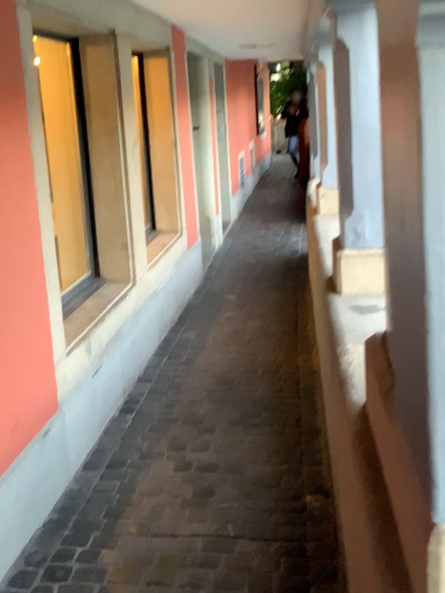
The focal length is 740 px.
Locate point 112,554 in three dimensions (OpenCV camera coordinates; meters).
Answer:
(-0.37, 0.87, 2.55)

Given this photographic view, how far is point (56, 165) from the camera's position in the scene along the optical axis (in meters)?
3.55

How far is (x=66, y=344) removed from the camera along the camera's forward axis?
3359 millimetres

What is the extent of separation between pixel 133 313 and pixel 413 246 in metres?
3.30

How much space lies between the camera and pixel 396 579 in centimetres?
130

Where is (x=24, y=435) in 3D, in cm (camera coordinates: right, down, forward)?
(-71, 50, 268)

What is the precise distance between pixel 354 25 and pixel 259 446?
179 cm

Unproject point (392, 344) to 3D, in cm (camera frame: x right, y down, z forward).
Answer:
(27, 7, 119)

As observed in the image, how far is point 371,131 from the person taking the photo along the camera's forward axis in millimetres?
2668

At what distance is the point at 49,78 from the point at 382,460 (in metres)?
2.59

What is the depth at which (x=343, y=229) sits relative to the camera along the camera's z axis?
3.00 meters

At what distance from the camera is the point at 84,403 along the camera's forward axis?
3.30 metres

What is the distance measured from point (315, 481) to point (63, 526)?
0.98 metres

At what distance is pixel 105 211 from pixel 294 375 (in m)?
1.39

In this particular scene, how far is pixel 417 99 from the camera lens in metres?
0.94

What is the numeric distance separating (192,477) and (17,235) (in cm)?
121

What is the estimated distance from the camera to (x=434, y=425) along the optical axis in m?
1.03

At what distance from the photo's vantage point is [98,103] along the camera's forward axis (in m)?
3.95
